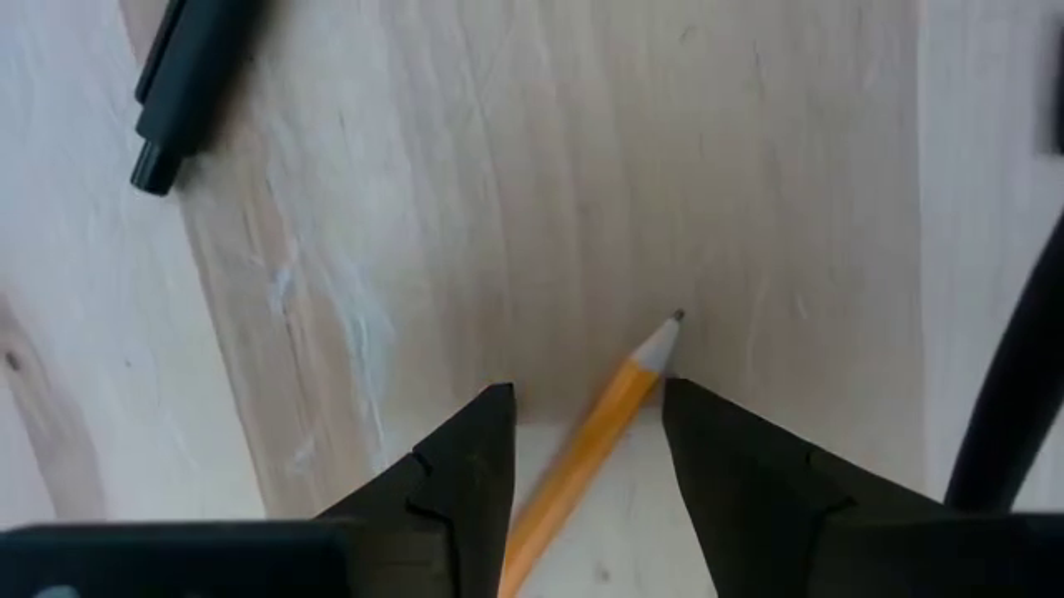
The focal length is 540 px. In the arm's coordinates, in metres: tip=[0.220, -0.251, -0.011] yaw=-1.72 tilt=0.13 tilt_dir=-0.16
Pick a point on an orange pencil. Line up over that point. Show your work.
Orange pencil: pixel (594, 427)
Going straight down, the gripper lands at: (585, 398)
Error right in the picture: about 0.000 m
Error up in the picture: about -0.003 m
Picture right, in the arm's axes = (cos(yaw), sin(yaw)) = (cos(-1.72), sin(-1.72)) = (-0.149, -0.989)
Picture up, in the arm's axes = (-sin(yaw), cos(yaw)) = (0.989, -0.149)
Move = error right * picture right + error up * picture up = 0.000 * (-0.149, -0.989) + (-0.003) * (0.989, -0.149) = (-0.003, 0.000) m
New position = tip + move = (0.220, -0.251) + (-0.003, 0.000) = (0.217, -0.251) m
Distance to move = sqrt((-0.003)^2 + 0.000^2) = 0.003 m
Lined up before the move (within 0.02 m)? 0.003 < 0.02, so yes
